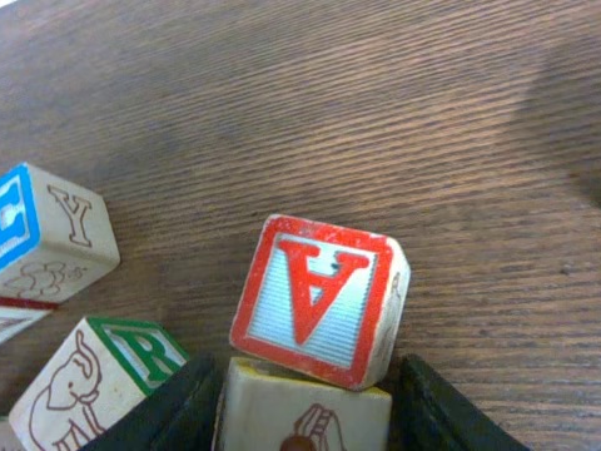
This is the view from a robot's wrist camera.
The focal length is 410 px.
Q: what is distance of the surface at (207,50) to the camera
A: about 159 millimeters
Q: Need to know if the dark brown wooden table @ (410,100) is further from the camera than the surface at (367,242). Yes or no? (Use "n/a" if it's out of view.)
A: yes
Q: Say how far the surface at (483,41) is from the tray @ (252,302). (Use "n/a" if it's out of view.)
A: n/a
